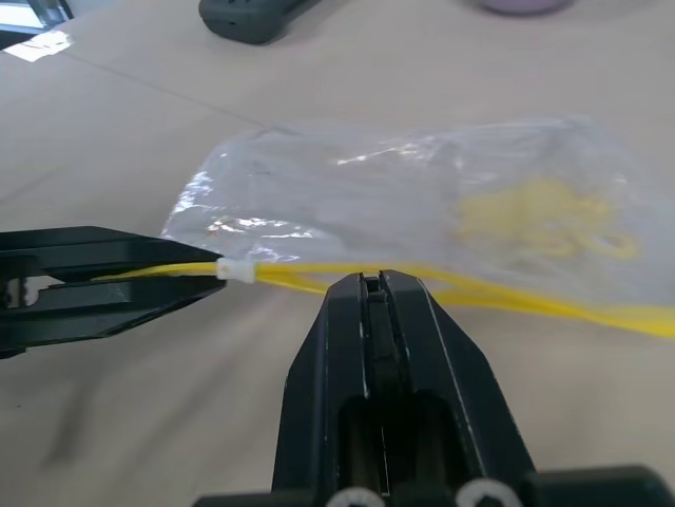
1. I'm trying to figure out if the spot at (x=162, y=310) or the spot at (x=176, y=405) is closer to the camera. Which?
The spot at (x=162, y=310) is nearer the lens.
2. I'm trying to figure out if the spot at (x=213, y=267) or the spot at (x=398, y=389) is closer to the camera. Which?
The spot at (x=398, y=389) is nearer the lens.
3. I'm trying to figure out if the spot at (x=194, y=412) or the spot at (x=303, y=38) is closer to the camera. Which?
The spot at (x=194, y=412) is nearer the lens.
4. Guess how far the spot at (x=293, y=418) is from the lens. Roughly is fine.
Depth: 0.06 metres.
